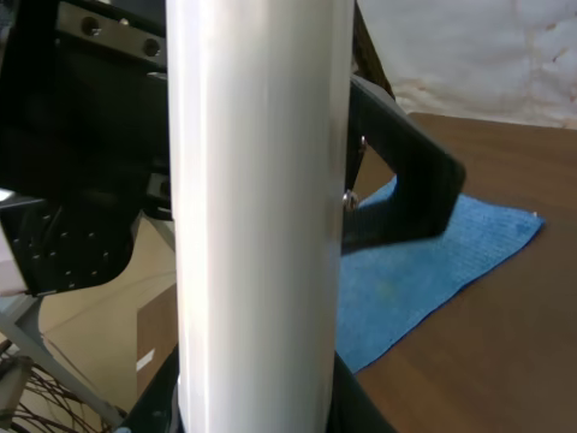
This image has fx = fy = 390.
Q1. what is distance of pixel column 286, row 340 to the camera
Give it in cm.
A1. I'd say 6.1 cm.

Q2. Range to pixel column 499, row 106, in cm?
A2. 73.0 cm from the camera.

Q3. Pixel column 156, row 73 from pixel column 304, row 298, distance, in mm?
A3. I'd say 109 mm.

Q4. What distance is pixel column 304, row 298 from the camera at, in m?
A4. It's roughly 0.061 m from the lens.

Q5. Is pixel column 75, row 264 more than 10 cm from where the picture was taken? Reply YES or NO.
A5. YES

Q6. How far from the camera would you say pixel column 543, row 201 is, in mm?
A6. Approximately 548 mm.

